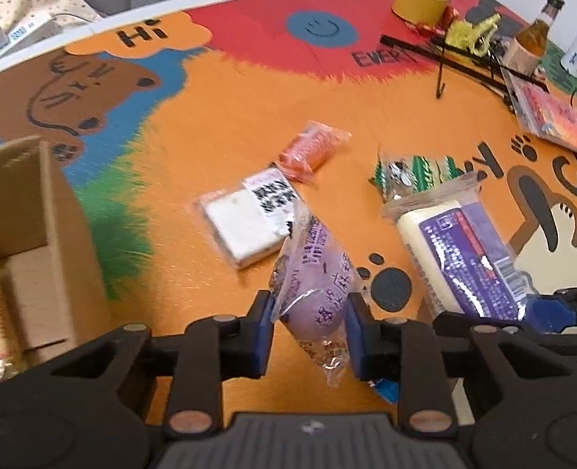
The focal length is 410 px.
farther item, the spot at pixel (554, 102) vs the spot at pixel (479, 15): spot at pixel (479, 15)
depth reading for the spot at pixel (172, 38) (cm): 40.2
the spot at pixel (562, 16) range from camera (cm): 62.8
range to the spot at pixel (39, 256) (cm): 24.4
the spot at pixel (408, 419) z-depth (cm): 6.2
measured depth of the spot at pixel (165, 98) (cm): 35.2
